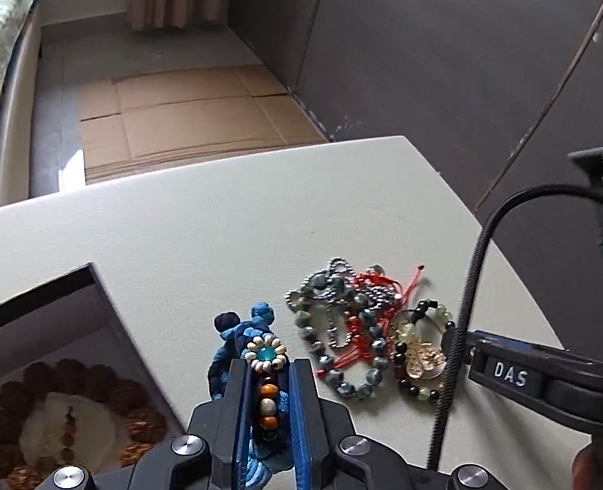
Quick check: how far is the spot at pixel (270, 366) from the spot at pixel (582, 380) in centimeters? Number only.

10.7

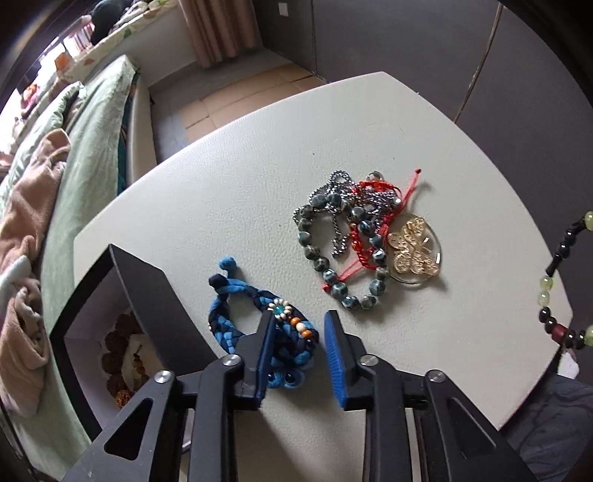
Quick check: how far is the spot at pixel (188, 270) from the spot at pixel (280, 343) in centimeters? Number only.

8.5

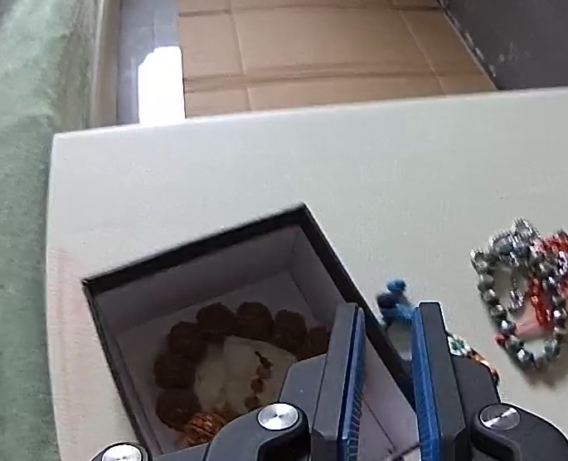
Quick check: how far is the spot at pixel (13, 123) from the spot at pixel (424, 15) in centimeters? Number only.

112.0

